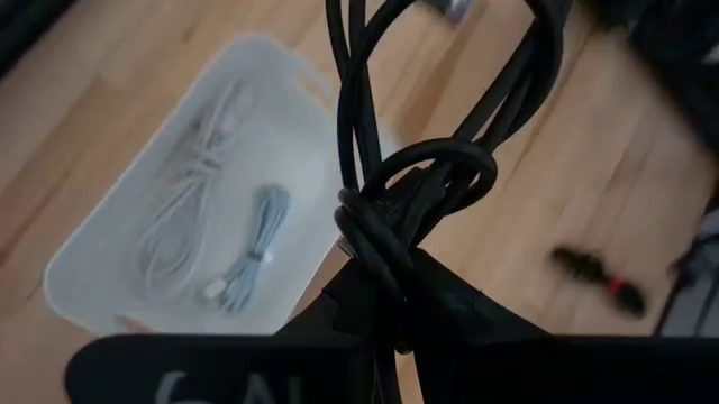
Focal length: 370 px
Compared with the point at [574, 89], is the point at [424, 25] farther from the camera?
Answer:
No
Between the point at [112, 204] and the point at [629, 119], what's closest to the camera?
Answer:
point at [112, 204]
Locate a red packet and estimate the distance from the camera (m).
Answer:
Can't see any red packet
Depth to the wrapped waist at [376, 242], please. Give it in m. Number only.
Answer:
0.090
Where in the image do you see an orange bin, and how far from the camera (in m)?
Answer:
Not in view
